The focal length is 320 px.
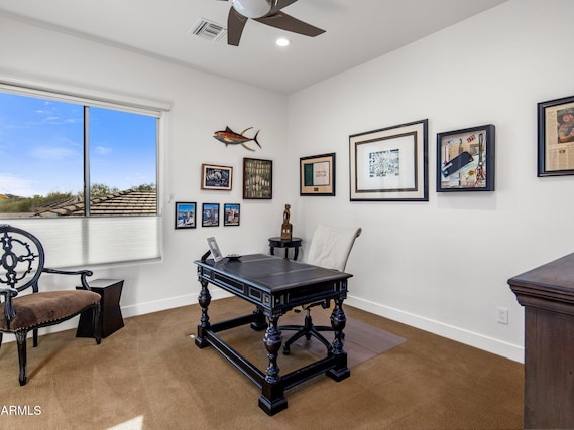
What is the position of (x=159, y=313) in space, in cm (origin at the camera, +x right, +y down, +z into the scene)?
(-145, 113, 366)

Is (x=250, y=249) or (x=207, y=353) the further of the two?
(x=250, y=249)

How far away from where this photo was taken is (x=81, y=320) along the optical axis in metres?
2.99

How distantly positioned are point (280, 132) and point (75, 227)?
2923 mm

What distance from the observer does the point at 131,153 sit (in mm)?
3614

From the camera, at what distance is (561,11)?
2305 mm

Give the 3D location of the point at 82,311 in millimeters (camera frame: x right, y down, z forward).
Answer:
(-1690, 799, 2656)

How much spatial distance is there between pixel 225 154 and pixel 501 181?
3.12 meters

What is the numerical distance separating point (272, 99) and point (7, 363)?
4.13 m

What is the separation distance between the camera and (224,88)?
422cm

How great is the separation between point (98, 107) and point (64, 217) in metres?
1.19

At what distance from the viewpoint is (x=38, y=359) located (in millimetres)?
2572

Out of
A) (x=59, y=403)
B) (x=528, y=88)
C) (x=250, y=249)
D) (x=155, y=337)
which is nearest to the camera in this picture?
(x=59, y=403)

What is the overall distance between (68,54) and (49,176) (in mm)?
1212

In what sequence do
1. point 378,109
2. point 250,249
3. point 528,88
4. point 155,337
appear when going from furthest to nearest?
point 250,249 > point 378,109 > point 155,337 > point 528,88

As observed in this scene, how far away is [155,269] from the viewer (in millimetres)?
3736

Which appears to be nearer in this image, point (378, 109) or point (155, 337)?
point (155, 337)

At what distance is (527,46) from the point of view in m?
2.47

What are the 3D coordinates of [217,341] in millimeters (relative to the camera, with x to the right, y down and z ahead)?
(-570, 1042, 2622)

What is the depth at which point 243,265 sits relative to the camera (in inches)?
106

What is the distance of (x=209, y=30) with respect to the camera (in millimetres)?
3011

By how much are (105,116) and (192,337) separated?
248cm
